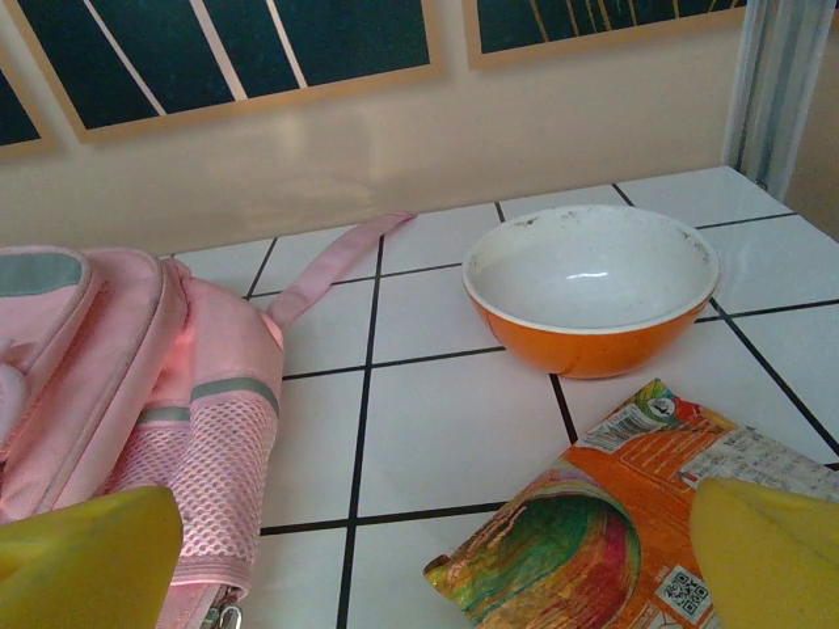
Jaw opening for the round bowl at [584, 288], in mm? 104 mm.
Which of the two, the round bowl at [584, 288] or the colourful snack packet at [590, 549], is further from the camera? The round bowl.
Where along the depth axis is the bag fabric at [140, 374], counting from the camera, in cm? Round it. 24 cm.
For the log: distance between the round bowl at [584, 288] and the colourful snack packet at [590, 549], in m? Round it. 0.16 m.
